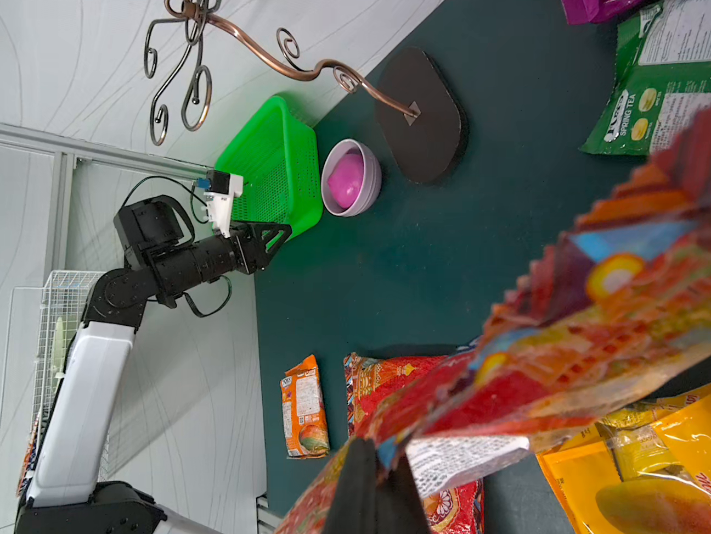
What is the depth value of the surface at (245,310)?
About 96.0 cm.
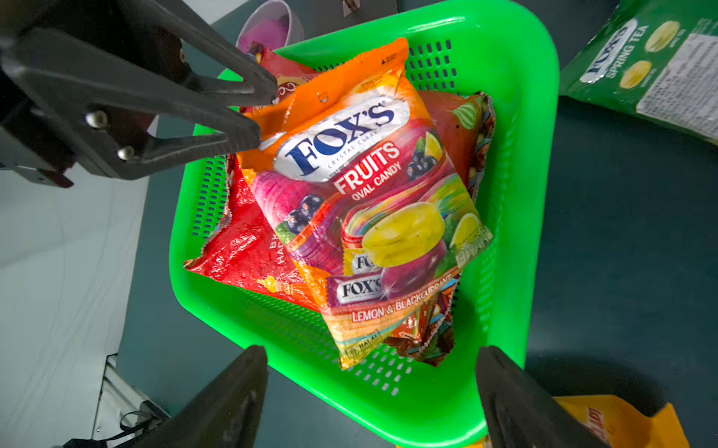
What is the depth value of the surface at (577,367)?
About 18.7 cm.
